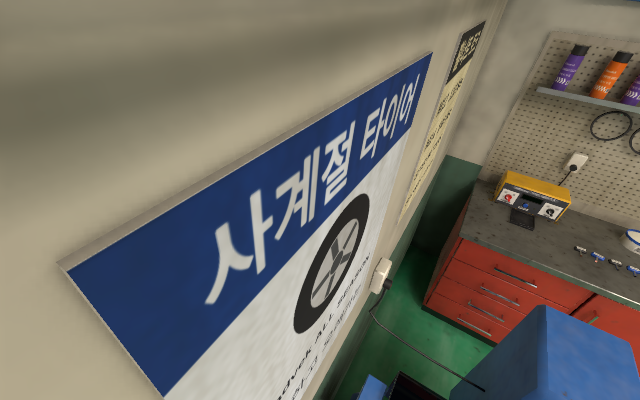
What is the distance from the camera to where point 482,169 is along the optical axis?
77.07 inches

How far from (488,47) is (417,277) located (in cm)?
167.8

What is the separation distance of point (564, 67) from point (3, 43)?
6.448 ft

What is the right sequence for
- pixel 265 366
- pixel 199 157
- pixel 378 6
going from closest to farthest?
pixel 199 157 < pixel 378 6 < pixel 265 366

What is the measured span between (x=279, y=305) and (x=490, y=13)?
119.7cm

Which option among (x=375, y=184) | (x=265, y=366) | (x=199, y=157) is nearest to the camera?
(x=199, y=157)

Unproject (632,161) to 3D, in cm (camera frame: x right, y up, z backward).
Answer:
(167.4, 20.6, -153.5)

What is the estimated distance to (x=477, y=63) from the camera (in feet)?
4.384

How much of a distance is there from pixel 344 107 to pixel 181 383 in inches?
8.70

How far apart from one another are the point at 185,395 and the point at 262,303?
77 mm

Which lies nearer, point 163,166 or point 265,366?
point 163,166

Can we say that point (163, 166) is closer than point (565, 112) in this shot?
Yes

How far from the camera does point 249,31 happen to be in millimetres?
127

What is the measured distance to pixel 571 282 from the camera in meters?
1.390

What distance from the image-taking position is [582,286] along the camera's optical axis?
1.372 metres

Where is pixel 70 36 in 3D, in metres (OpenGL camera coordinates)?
(-0.067, 0.044, -0.076)

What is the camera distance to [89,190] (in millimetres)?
95

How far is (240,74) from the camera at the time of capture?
0.433 feet

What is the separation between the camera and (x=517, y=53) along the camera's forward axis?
5.150 feet

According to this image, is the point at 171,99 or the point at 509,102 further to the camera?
the point at 509,102

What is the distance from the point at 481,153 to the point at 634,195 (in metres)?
0.801

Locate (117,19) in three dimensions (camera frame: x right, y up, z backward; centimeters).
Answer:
(-5.9, 5.3, -8.4)

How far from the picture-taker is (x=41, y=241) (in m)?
0.089
